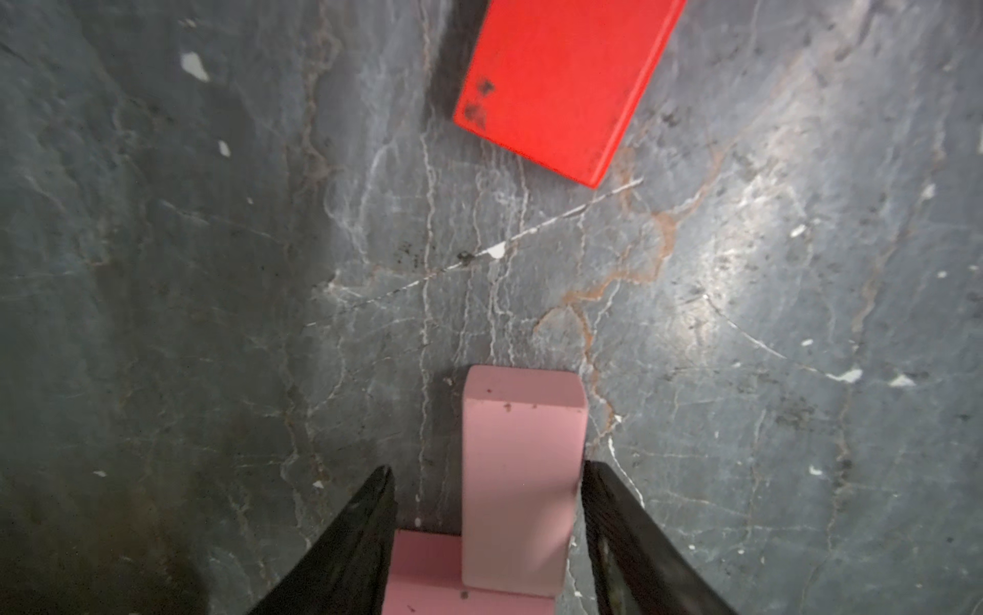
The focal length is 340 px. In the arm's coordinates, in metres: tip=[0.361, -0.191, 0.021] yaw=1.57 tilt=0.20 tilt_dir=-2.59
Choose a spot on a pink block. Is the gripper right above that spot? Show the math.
Pink block: at (524, 427)
Where the gripper would land: (490, 489)
Offset right in the picture ≈ 0.009 m
Offset up in the picture ≈ 0.024 m
Picture right, in the arm's axes = (cos(yaw), sin(yaw)) = (cos(1.57), sin(1.57)) = (0.001, 1.000)
Picture up, in the arm's axes = (-sin(yaw), cos(yaw)) = (-1.000, 0.001)
Move = offset right × picture right + offset up × picture up = 0.009 × (0.001, 1.000) + 0.024 × (-1.000, 0.001) = (-0.024, 0.009) m
Goal = tip + move = (0.361, -0.191) + (-0.024, 0.009) = (0.337, -0.182) m
Length of the move = √((-0.024)² + 0.009²) = 0.026 m
Lined up (within 0.02 m)? 0.026 ≥ 0.02, so no
